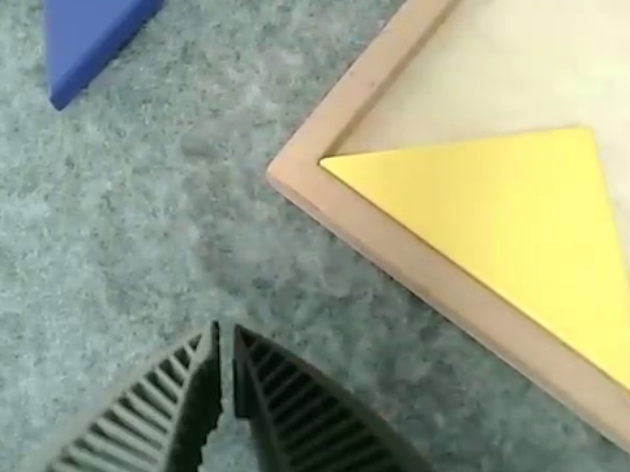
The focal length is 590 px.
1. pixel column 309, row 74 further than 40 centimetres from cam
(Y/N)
N
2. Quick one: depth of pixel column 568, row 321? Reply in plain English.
From where the picture was taken, pixel column 568, row 321 is about 15.3 centimetres away.
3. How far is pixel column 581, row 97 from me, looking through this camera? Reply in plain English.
Pixel column 581, row 97 has a depth from the camera of 17.2 centimetres.
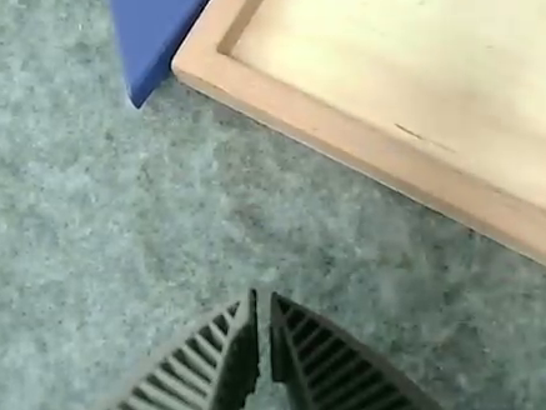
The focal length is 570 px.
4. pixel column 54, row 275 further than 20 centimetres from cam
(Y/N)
N
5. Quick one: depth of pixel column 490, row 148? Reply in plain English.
From where the picture was taken, pixel column 490, row 148 is about 15.6 centimetres away.
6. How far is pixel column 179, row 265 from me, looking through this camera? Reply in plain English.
Pixel column 179, row 265 has a depth from the camera of 16.7 centimetres.
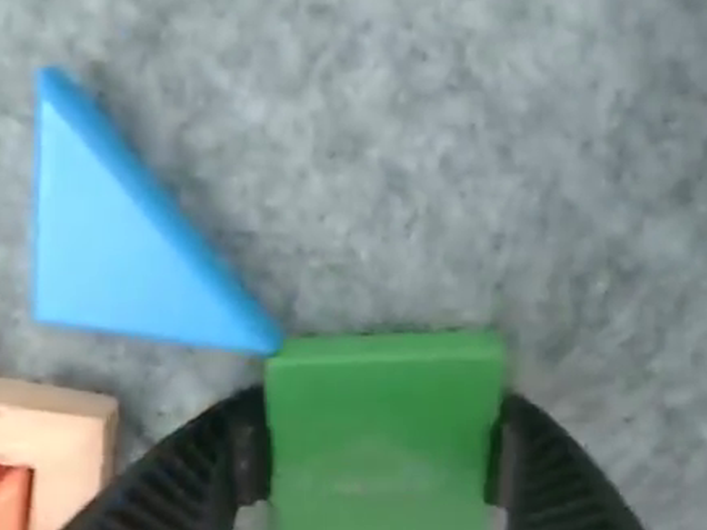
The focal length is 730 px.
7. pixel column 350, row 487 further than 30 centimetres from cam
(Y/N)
N
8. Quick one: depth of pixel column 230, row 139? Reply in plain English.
From where the picture was taken, pixel column 230, row 139 is about 11.0 centimetres away.
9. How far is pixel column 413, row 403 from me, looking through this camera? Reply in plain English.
Pixel column 413, row 403 has a depth from the camera of 12.1 centimetres.
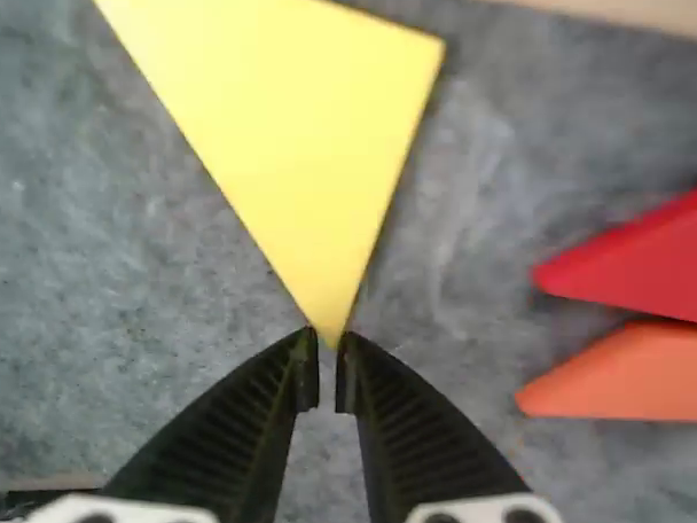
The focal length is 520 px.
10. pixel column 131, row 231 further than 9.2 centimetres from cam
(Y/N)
Y
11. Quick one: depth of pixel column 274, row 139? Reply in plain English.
From where the picture was taken, pixel column 274, row 139 is about 11.2 centimetres away.
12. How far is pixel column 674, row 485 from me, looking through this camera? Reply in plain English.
Pixel column 674, row 485 has a depth from the camera of 16.4 centimetres.
